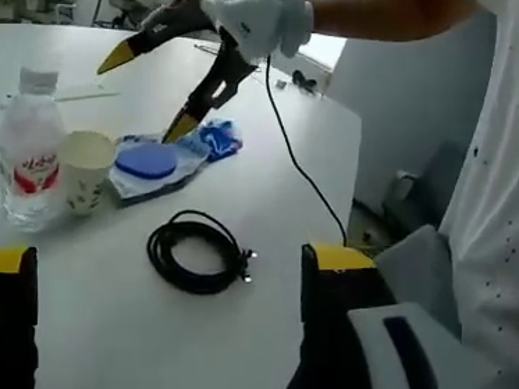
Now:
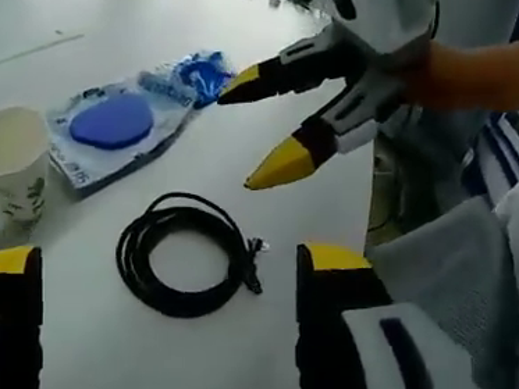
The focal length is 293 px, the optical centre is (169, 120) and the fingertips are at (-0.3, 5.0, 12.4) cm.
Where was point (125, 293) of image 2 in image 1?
[152, 271]
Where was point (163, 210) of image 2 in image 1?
[182, 222]
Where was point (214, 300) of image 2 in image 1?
[218, 284]
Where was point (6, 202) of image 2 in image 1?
[76, 193]
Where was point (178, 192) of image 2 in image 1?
[195, 210]
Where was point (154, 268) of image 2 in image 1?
[174, 256]
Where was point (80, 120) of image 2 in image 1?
[122, 155]
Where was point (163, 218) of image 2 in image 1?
[183, 226]
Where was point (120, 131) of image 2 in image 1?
[152, 166]
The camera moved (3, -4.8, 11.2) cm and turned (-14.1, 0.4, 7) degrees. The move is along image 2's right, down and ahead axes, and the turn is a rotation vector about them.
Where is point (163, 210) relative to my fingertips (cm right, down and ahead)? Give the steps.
In image 1: (182, 222)
Lens distortion: small
With the camera's turn undone = (182, 222) rotated by (14.1, -0.4, -7) degrees = (187, 144)
Parallax in y = 144 − 210 = -66 px
Pixels from centre = 144 − 120 = 24 px
Depth = (focal length × move down − pixels from centre × move ahead) ÷ parallax = (293 × (-4.8) − 24 × 11.2) ÷ (-66) = (-1406.4 − 268.8) ÷ (-66) = -1675.2 ÷ (-66) = 25.4 cm
Right of the camera ≈ -0.5 cm
Down from the camera ≈ 8.1 cm
From the fingertips = (right, down, depth) − fingertips = (-0.5, 8.1, 25.4) − (-0.3, 5.0, 12.4) = (-0.2, 3.1, 13.0) cm
Would closing now pinch that exact spot? no
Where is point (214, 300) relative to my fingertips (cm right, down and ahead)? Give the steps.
In image 1: (218, 284)
Lens distortion: large, but it has little effect on this depth
With the camera's turn undone = (218, 284) rotated by (14.1, -0.4, -7) degrees = (225, 193)
Parallax in y = 193 − 300 = -107 px
Pixels from centre = 193 − 120 = 73 px
Depth = (focal length × move down − pixels from centre × move ahead) ÷ parallax = (293 × (-4.8) − 73 × 11.2) ÷ (-107) = (-1406.4 − 817.6) ÷ (-107) = -2224 ÷ (-107) = 20.8 cm
Right of the camera ≈ 3.8 cm
Down from the camera ≈ 15.0 cm
From the fingertips = (right, down, depth) − fingertips = (3.8, 15.0, 20.8) − (-0.3, 5.0, 12.4) = (4.1, 10.0, 8.4) cm
Would closing now pinch that exact spot? no
